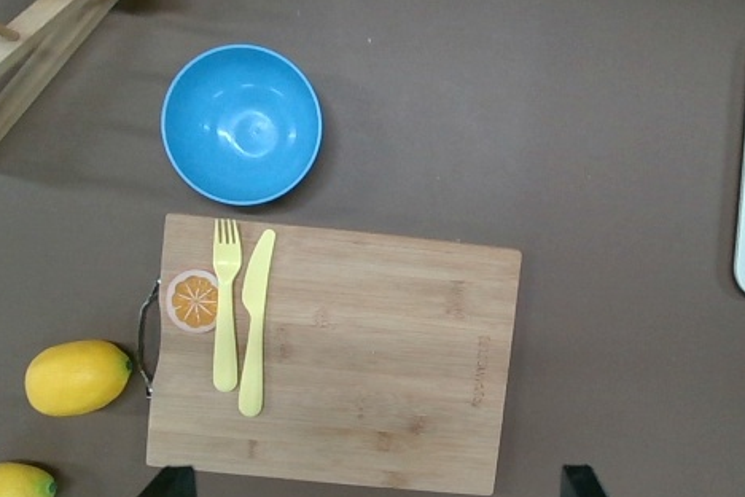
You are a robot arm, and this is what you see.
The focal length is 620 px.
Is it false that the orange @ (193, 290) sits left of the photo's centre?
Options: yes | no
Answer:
no
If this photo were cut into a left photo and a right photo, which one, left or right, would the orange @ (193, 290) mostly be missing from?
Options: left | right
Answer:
right
